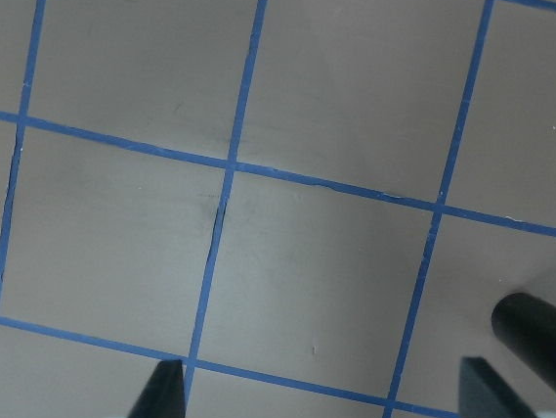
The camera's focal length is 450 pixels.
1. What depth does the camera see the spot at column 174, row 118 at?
51.0 cm
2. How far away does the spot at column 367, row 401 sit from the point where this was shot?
54.0 cm
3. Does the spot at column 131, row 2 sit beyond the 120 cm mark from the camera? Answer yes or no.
no
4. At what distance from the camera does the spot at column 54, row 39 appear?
50.4 cm
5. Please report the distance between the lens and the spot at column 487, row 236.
51.3 cm
